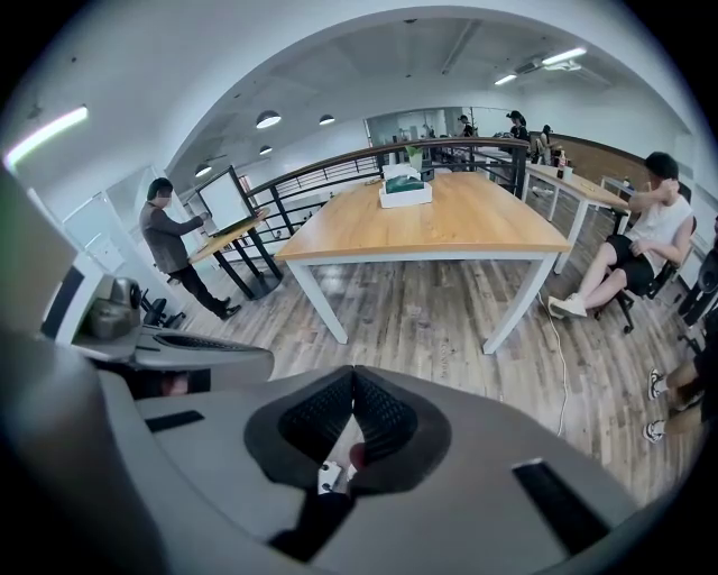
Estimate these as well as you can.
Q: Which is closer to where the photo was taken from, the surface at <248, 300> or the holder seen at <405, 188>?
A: the holder seen at <405, 188>
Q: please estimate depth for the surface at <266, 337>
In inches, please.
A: approx. 51.2 inches
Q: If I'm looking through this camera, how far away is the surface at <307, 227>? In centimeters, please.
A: approx. 73.3 centimeters
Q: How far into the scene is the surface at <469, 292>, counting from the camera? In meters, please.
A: approx. 1.163 meters
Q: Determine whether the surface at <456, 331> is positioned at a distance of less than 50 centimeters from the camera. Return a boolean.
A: false
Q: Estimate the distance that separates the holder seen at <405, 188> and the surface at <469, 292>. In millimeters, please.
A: approx. 968 millimeters
